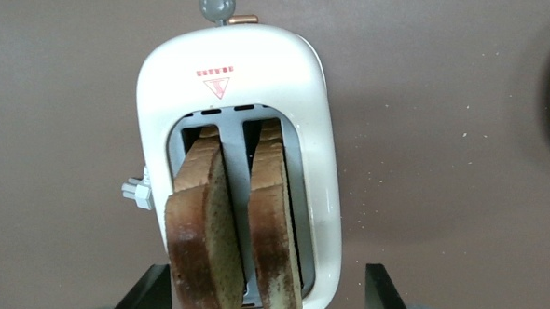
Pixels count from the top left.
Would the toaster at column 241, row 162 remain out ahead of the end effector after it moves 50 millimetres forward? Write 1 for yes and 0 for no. 1
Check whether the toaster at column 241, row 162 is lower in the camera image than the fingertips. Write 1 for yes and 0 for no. 0.
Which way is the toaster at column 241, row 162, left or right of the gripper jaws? Left.
